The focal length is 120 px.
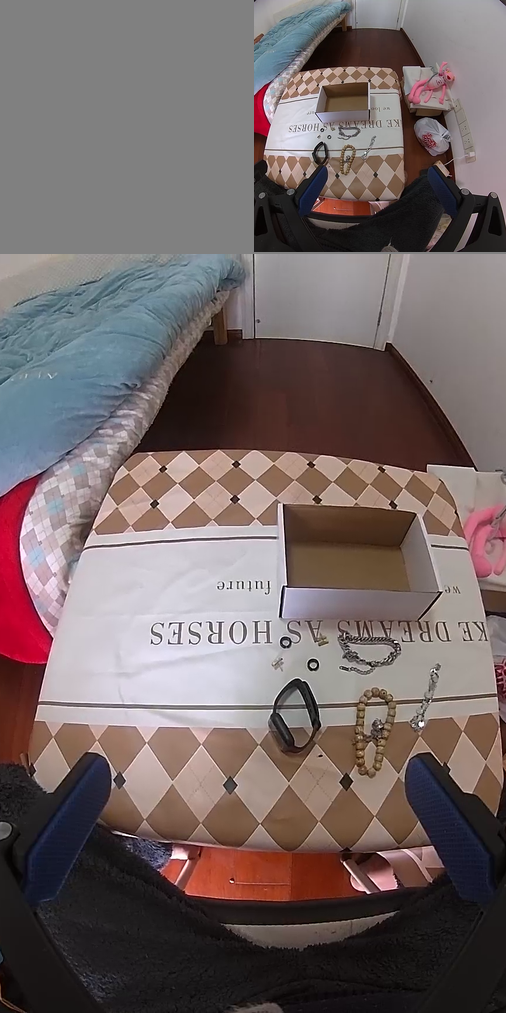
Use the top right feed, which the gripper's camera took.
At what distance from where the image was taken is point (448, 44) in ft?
2.233

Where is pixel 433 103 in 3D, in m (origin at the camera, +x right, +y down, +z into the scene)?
(0.389, -0.163, 0.802)

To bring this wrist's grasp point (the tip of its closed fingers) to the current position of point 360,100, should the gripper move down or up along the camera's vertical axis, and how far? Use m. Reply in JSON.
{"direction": "up", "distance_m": 0.142}

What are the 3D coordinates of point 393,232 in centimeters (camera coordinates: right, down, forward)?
(4.0, 28.7, 22.7)

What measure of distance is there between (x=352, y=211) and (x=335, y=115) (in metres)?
0.659

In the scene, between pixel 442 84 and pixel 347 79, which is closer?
pixel 347 79

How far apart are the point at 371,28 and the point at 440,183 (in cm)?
258.6

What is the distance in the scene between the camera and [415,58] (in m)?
1.382

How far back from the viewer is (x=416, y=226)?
0.231 m

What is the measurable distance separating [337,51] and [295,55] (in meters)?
0.982

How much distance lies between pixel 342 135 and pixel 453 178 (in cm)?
83.8

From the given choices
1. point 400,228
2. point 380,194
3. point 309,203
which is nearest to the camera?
point 309,203

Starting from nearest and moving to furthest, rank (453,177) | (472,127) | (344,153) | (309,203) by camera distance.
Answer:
(309,203), (344,153), (472,127), (453,177)

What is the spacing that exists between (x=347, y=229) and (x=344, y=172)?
0.192m

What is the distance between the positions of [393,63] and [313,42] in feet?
2.993

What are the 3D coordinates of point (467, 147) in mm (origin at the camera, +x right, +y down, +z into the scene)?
(573, 131, 618)

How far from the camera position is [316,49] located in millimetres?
1350

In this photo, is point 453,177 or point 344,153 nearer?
point 344,153

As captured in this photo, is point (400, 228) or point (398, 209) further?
point (398, 209)

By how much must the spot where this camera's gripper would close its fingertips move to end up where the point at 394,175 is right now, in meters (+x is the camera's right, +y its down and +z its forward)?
(0.048, 0.114, 0.226)

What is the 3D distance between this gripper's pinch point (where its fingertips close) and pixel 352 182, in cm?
25.7

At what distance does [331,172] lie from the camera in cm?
33.8

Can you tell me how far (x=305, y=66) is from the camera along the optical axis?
1.170 meters

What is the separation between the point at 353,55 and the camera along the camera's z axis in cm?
129.2

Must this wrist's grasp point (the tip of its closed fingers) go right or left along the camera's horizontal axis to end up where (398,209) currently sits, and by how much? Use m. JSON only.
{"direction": "right", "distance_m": 0.057}

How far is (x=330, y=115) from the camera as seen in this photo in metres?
0.368

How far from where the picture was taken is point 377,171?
355 mm
